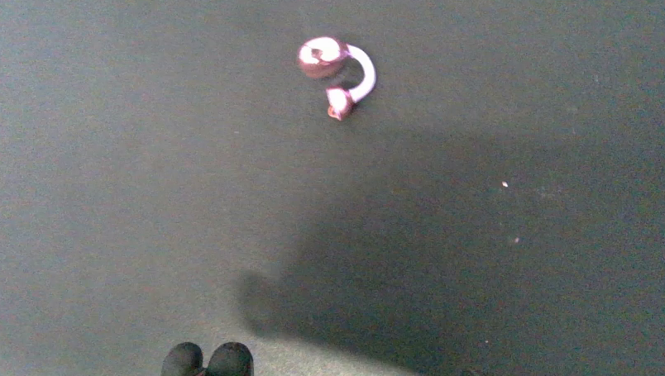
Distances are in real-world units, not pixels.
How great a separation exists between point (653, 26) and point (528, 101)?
0.041 metres

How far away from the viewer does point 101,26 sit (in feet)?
0.586

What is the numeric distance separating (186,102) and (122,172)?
45mm

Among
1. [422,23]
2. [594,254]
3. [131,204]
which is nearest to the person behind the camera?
[594,254]

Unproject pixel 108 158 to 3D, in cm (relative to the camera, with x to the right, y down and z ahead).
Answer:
(-10.7, -1.4, 16.8)

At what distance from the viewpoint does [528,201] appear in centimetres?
11.6

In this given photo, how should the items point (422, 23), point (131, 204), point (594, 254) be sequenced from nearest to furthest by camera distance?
1. point (594, 254)
2. point (422, 23)
3. point (131, 204)

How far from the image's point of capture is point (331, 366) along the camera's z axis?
0.128 metres

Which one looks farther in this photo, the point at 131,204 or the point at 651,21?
the point at 131,204

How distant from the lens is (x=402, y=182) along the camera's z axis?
0.128 meters

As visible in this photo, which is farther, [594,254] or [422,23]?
[422,23]

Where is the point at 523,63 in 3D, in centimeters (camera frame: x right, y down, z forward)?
(6.4, -4.2, 12.1)

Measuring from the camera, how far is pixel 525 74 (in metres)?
0.120

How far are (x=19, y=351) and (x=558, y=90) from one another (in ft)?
0.851

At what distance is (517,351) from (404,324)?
35 millimetres

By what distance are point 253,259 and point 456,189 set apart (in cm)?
8.1

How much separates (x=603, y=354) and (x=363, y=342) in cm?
7.2

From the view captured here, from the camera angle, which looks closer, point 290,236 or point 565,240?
point 565,240

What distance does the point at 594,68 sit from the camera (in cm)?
11.5

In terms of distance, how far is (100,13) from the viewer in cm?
18.0

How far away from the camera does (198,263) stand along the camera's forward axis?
14.8 centimetres

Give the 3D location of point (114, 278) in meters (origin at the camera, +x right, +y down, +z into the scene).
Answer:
(-0.099, 0.041, 0.160)

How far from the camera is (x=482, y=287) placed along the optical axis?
0.117 m
